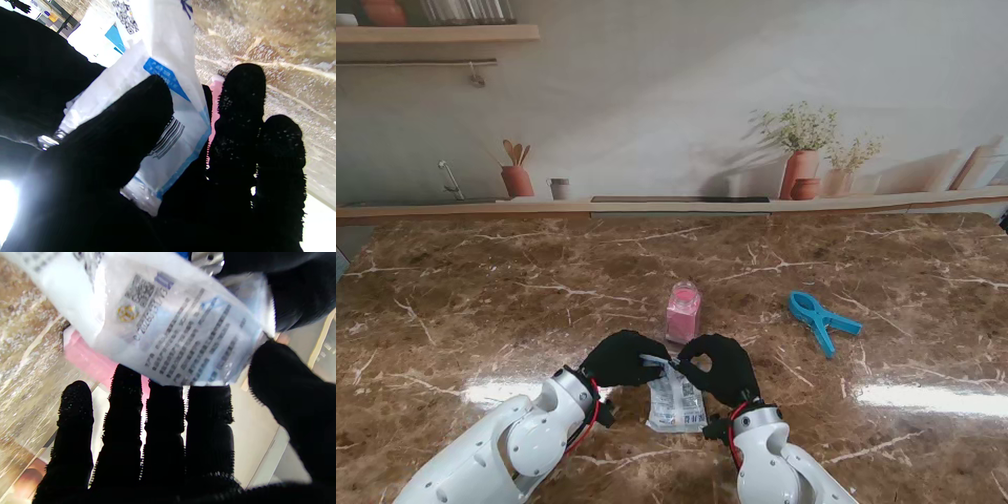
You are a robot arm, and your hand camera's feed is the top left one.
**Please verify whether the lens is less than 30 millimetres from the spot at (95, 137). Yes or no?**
No.

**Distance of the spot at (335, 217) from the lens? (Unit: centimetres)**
43 centimetres.

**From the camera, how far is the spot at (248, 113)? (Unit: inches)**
4 inches.

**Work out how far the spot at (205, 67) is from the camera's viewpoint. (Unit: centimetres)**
21 centimetres.

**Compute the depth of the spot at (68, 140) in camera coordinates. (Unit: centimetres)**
7 centimetres.

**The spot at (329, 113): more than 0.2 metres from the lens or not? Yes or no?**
No.

